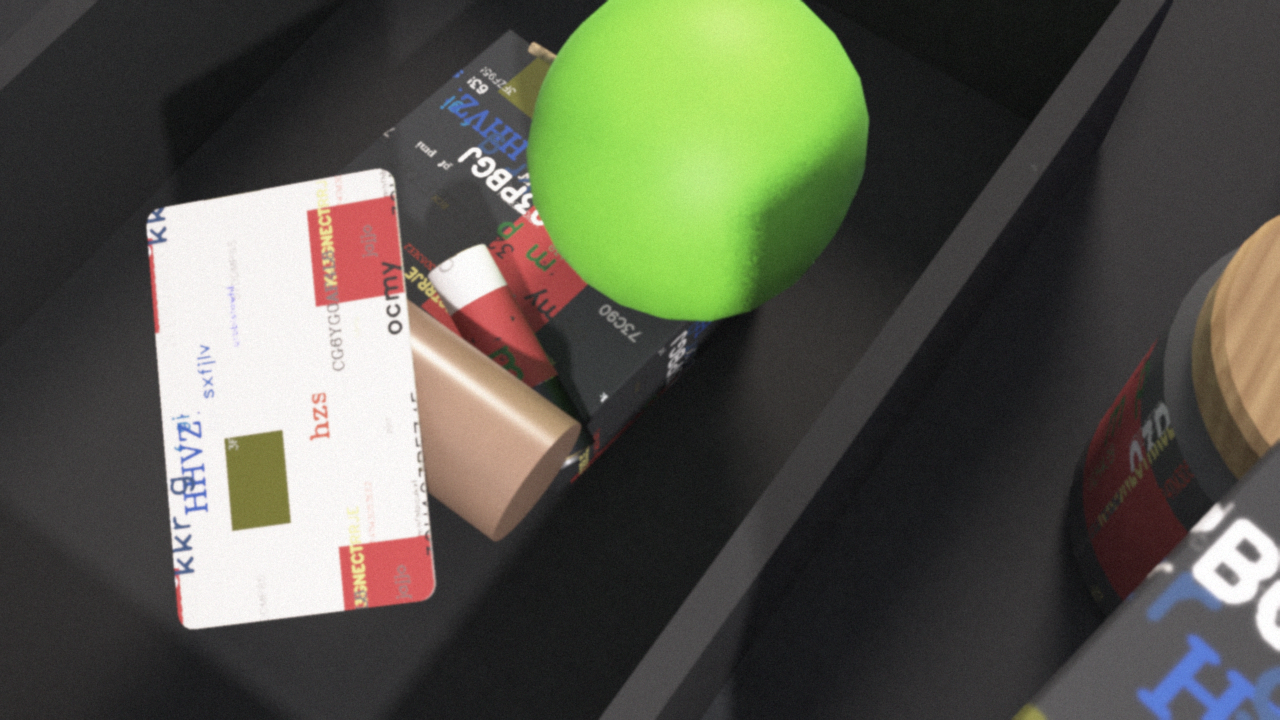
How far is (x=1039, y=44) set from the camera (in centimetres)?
42.1

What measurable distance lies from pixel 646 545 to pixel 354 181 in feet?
0.375

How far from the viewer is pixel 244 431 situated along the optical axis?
1.089 feet

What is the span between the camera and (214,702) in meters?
0.371

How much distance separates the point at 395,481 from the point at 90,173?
0.133 meters

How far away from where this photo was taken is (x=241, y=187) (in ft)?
1.412

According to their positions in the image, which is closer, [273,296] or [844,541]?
[273,296]

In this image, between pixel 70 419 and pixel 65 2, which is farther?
pixel 70 419

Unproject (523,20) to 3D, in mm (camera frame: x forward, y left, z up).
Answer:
(457, 32, 93)

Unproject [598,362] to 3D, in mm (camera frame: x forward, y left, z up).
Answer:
(378, 9, -1)

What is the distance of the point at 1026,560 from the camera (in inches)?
15.53

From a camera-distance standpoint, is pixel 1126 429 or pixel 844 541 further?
pixel 844 541

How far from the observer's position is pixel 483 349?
1.170 ft

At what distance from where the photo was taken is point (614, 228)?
33.3cm

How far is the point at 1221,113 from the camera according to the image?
453 mm

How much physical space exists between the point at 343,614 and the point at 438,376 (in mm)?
79

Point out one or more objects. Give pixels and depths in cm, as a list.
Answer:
- card (289, 402): 33.0 cm

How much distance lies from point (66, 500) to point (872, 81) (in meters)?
0.234
